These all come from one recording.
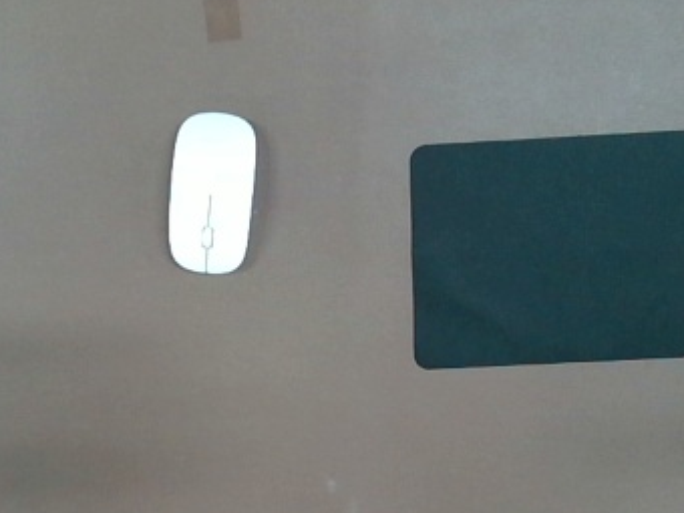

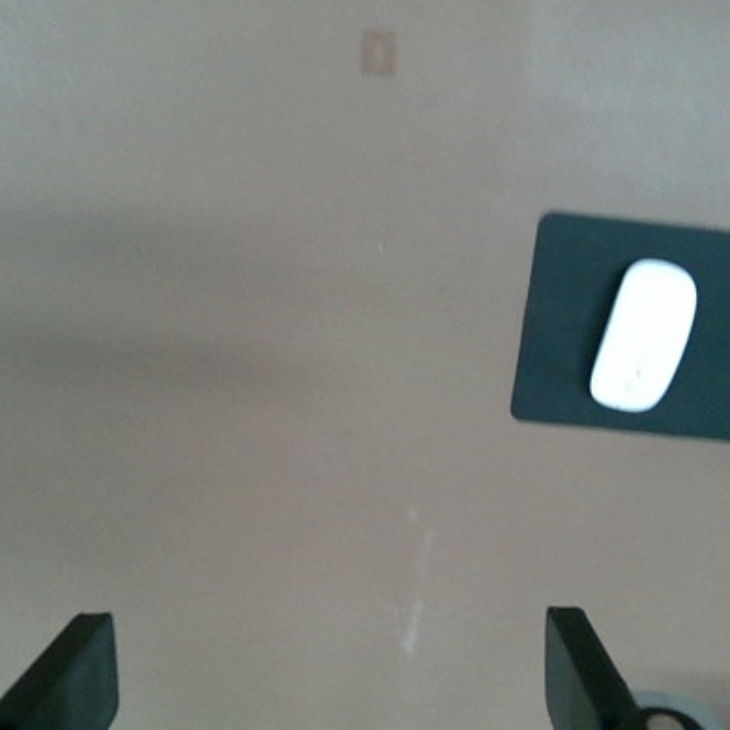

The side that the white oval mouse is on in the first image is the left.
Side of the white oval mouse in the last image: right.
